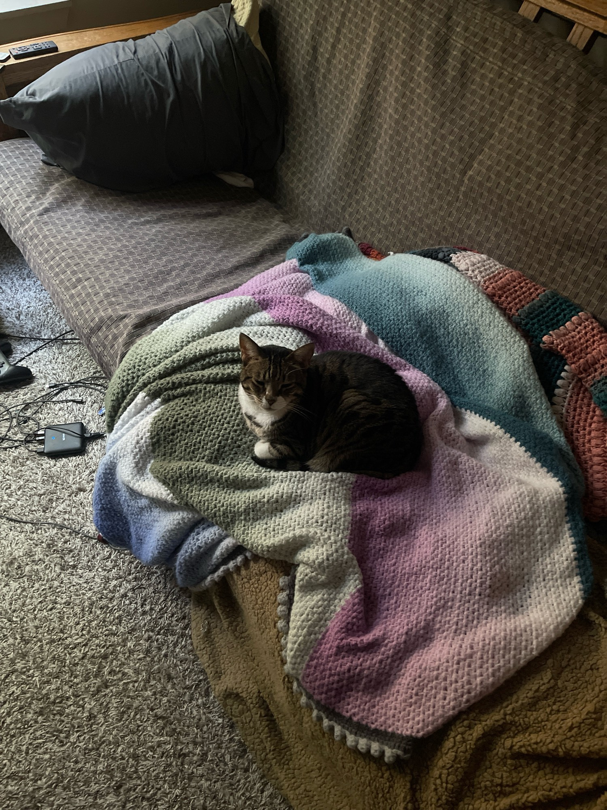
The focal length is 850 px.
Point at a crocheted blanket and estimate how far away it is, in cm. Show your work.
Pixel: (361, 538)
Opposite edges: (175, 315), (539, 651)
Apparent size = √((539 - 175)² + (651 - 315)²) = 495 px
Actual size ≈ 96.7 cm
Depth = focal length · actual size / apparent size = 850 · 96.7 / 495 = 166.1 cm
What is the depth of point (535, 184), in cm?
189.2
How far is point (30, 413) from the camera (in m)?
2.366
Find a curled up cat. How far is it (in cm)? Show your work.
Pixel: (327, 411)
Opposite edges: (241, 382), (421, 442)
Apparent size = √((421 - 241)² + (442 - 382)²) = 190 px
Actual size ≈ 38.4 cm
Depth = focal length · actual size / apparent size = 850 · 38.4 / 190 = 171.8 cm
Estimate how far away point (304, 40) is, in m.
2.304
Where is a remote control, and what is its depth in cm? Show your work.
Pixel: (33, 49)
Opposite edges: (10, 53), (56, 45)
Apparent size = √((56 - 10)² + (53 - 45)²) = 47 px
Actual size ≈ 13.2 cm
Depth = focal length · actual size / apparent size = 850 · 13.2 / 47 = 238.7 cm
